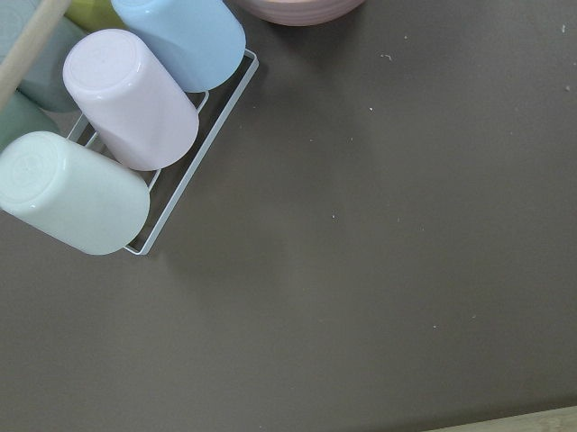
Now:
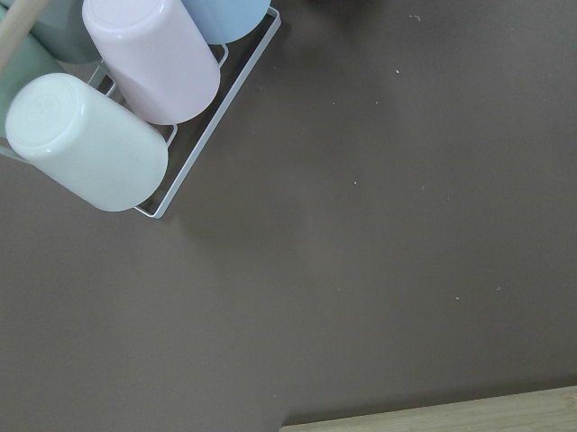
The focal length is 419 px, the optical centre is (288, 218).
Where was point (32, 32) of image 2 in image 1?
[18, 89]
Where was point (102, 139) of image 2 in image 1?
[84, 191]
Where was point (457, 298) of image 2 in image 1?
[435, 326]
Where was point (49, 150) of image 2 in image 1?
[33, 206]
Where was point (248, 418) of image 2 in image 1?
out of view
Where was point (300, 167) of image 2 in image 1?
[281, 202]
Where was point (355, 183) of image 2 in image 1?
[334, 216]
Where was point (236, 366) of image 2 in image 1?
[223, 398]
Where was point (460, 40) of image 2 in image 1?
[429, 78]
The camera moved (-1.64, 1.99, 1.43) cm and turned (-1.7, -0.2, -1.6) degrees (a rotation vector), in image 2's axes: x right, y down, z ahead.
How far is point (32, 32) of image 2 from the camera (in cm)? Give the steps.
In image 1: (18, 89)
Lens distortion: small
Corrected for the turn = (18, 89) rotated by (1.7, 0.2, 1.6) degrees = (21, 68)
Disparity in y = 68 - 32 = 36 px
Pixels from centre = 68 - 218 = -150 px
Depth = (focal length · move down - pixels from centre · move ahead) / disparity = (419 · 1.99 - (-150) · 1.43) / 36 = (833.81 - (-214.5)) / 36 = 1048.31 / 36 = 29.1 cm
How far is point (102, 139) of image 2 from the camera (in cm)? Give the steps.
In image 1: (84, 191)
Lens distortion: small
Corrected for the turn = (84, 191) rotated by (1.7, 0.2, 1.6) degrees = (86, 173)
Disparity in y = 173 - 139 = 34 px
Pixels from centre = 173 - 218 = -45 px
Depth = (focal length · move down - pixels from centre · move ahead) / disparity = (419 · 1.99 - (-45) · 1.43) / 34 = (833.81 - (-64.35)) / 34 = 898.16 / 34 = 26.4 cm
